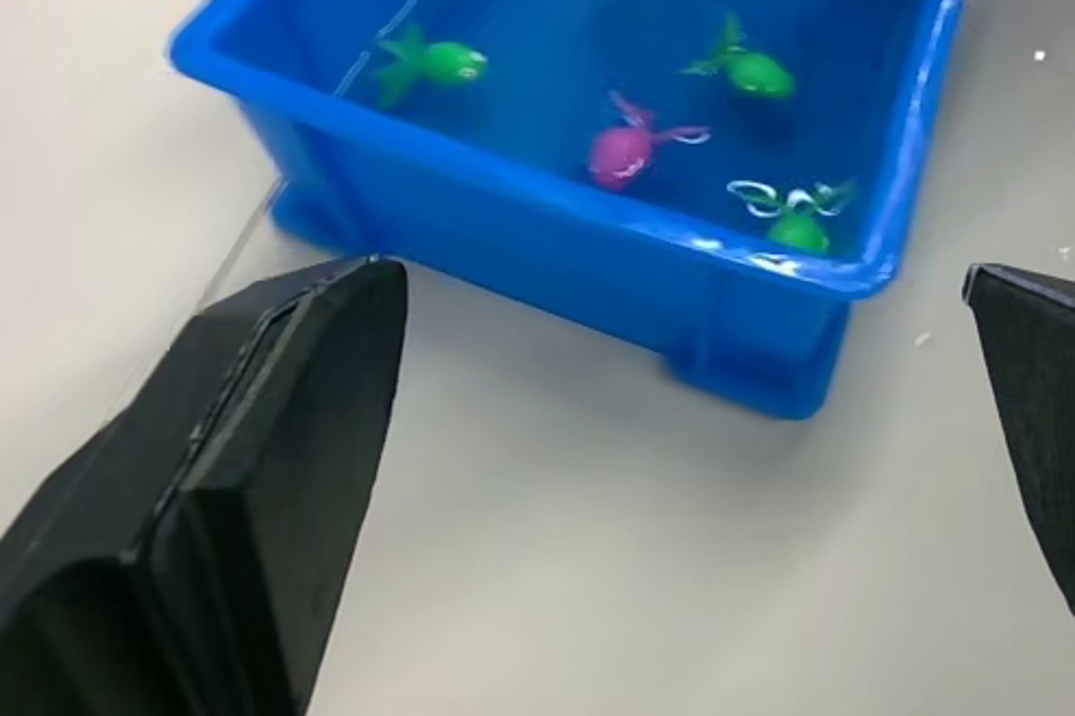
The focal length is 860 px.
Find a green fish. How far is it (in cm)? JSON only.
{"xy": [423, 62], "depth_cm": 26.6}
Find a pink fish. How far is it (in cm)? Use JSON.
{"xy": [621, 153], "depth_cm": 24.4}
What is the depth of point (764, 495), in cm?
20.8
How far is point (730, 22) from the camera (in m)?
0.263
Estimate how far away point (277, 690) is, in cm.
6.6
